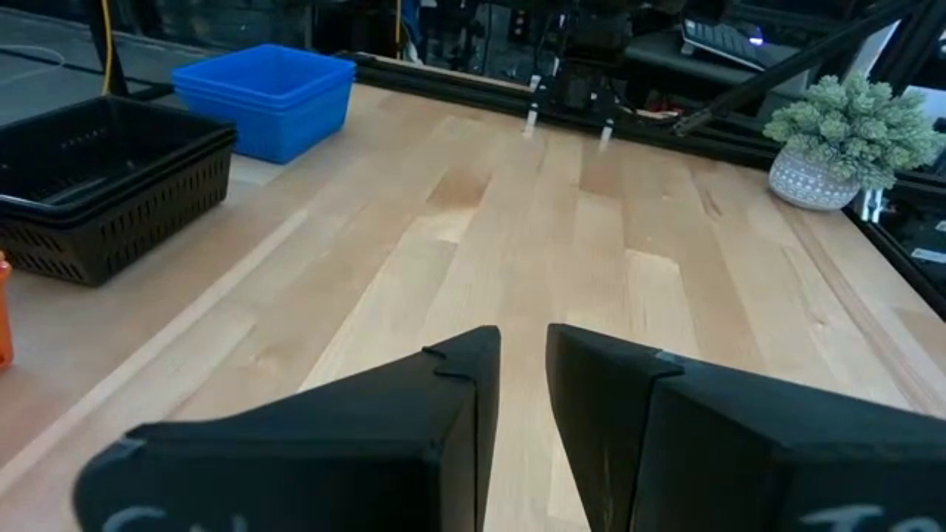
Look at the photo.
Any idea how wide the blue basket near (281, 73) is, in cm? 17.4 cm
The small green plant near (859, 130) to the blue basket near (281, 73), how far, in cm? 63.3 cm
